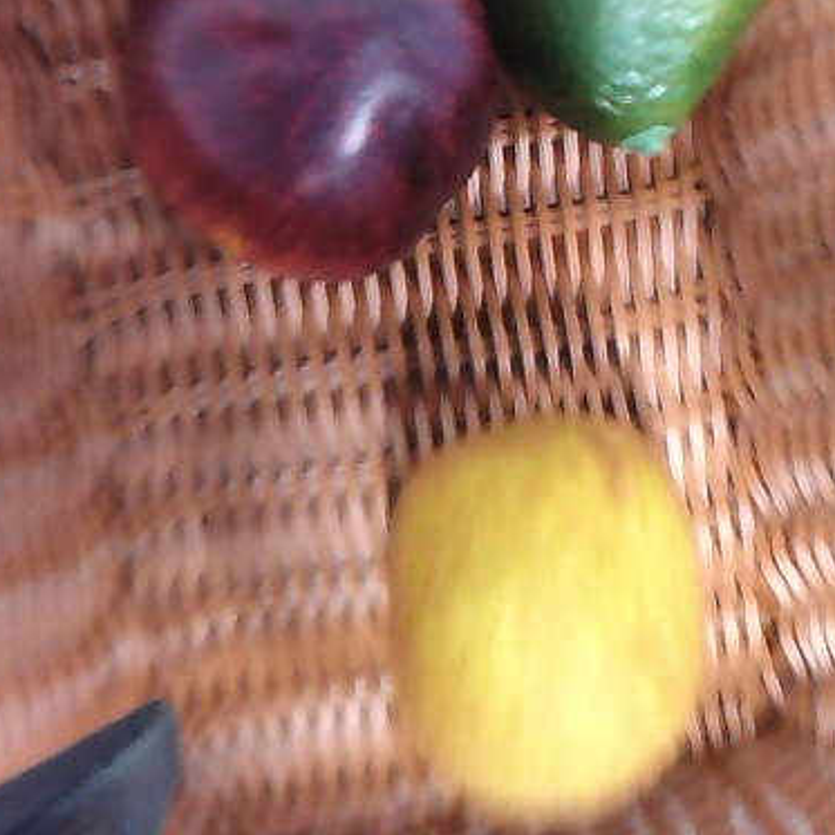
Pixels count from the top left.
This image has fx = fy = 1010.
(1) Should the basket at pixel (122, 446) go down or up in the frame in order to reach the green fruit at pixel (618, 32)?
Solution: up
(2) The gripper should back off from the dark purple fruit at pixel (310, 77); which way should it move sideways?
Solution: right
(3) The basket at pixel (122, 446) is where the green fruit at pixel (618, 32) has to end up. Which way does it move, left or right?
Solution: left
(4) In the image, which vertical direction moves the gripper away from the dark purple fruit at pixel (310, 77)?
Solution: down
